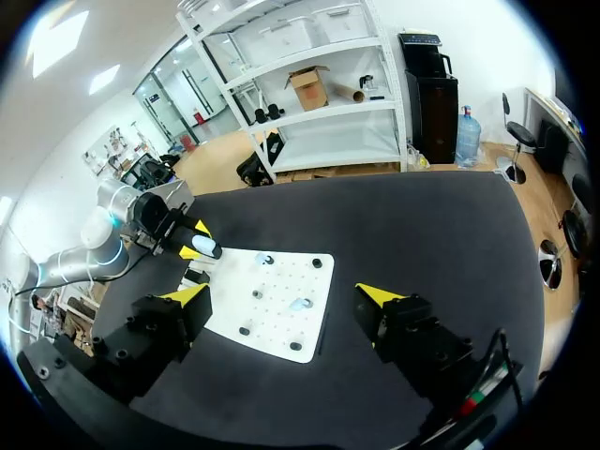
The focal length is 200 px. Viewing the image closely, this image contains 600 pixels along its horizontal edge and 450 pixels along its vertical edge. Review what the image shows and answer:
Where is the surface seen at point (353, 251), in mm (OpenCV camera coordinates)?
(97, 49, 280)

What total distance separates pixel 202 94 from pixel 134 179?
2.091 m

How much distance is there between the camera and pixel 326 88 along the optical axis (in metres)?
1.371

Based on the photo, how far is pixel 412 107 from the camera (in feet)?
3.648

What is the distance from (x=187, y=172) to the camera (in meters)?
3.077

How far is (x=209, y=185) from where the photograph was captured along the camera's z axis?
235.8cm

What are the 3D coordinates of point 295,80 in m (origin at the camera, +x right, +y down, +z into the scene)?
(0.047, -0.866, 1.021)

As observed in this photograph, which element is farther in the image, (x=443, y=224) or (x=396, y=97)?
(x=396, y=97)

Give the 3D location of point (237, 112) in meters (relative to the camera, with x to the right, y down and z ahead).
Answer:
(-0.388, -0.820, 1.336)

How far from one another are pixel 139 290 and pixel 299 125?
188.6 cm

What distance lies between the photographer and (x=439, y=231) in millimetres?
238

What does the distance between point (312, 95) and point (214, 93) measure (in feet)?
9.689

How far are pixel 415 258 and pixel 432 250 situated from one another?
0.031 meters

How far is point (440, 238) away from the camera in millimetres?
231

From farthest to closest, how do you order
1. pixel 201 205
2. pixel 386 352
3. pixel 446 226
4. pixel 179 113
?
1. pixel 179 113
2. pixel 201 205
3. pixel 446 226
4. pixel 386 352

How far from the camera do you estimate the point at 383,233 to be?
27.8 cm

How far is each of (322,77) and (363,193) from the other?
58.25 inches

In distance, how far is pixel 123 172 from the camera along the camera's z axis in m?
3.071

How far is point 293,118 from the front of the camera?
4.117 feet

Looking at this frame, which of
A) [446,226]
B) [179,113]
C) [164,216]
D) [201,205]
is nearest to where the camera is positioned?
[446,226]

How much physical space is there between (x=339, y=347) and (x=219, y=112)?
4.323 metres

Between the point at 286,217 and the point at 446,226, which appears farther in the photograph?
the point at 286,217

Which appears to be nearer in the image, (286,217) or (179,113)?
(286,217)
